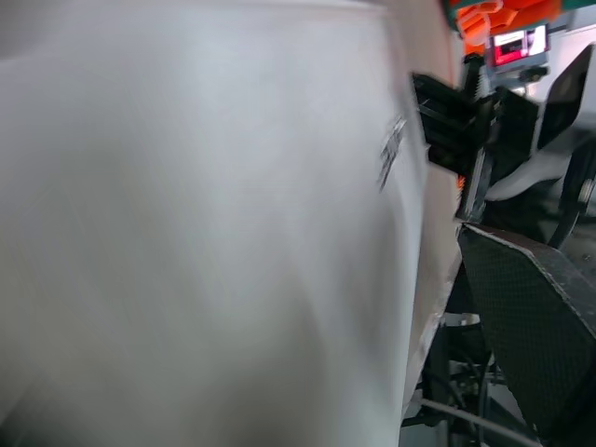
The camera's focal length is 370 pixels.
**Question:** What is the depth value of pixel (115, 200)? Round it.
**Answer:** ~9 centimeters

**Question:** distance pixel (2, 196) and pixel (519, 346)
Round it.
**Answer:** ~10 centimeters

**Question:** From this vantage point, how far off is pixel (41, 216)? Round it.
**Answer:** ~7 centimeters

